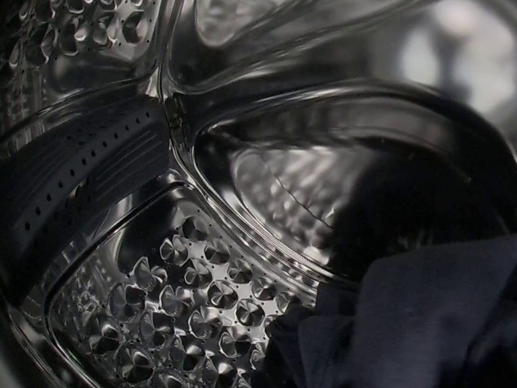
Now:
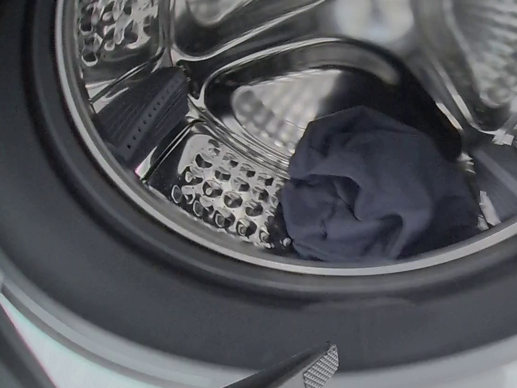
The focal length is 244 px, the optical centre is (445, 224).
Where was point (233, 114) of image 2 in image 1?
[232, 183]
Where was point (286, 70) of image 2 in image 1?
[317, 132]
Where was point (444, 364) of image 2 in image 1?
out of view
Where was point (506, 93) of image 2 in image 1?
out of view
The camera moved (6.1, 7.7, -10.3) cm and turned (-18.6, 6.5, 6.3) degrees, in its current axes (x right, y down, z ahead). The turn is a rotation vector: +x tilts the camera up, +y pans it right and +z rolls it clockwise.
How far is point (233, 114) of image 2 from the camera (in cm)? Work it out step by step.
Same point in image 1: (232, 183)
Lens distortion: too large to triangulate
Estimated depth ≈ 23.9 cm
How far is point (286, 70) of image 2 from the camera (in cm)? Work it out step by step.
Same point in image 1: (317, 132)
Lens distortion: too large to triangulate
Estimated depth ≈ 22.5 cm
